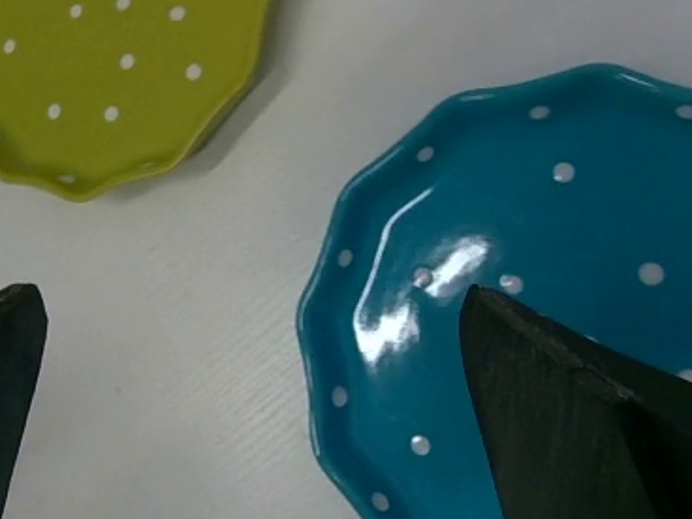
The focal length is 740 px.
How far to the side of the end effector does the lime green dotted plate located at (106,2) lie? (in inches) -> Left by 2.8 inches.
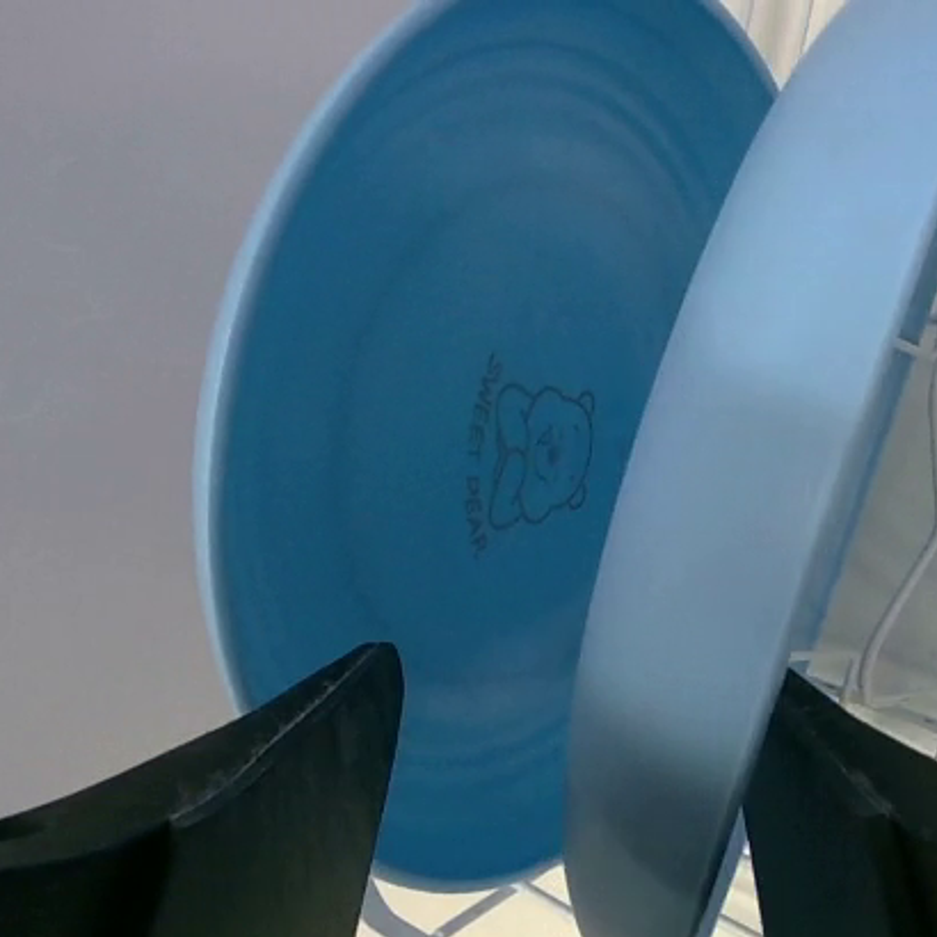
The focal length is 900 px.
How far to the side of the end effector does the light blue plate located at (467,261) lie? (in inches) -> Left by 0.8 inches.
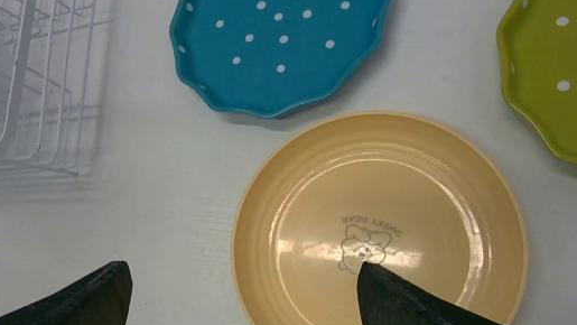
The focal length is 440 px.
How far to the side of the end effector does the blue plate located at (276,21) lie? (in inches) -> Right by 1.1 inches.
